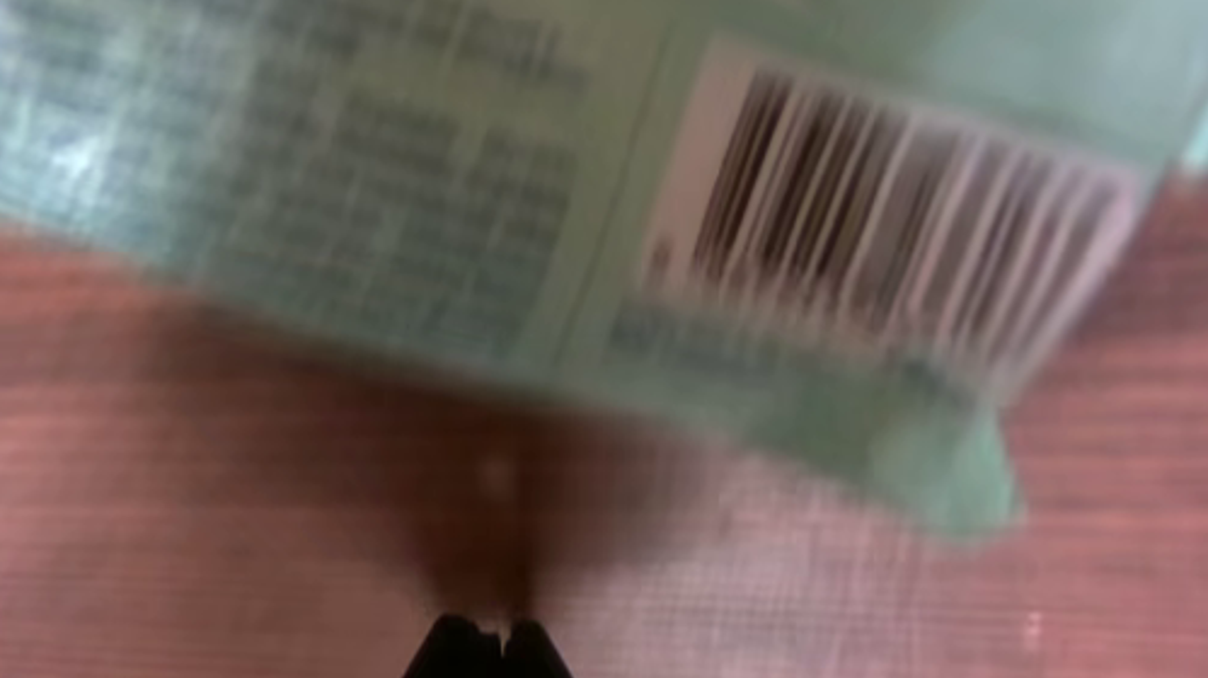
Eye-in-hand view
> If the camera pans right, will the barcode drift toward the middle of the frame?
1. yes 2. no
1. yes
> If you read the photo like a line of English text, does the barcode come before or after the middle?
1. after 2. before
1. after
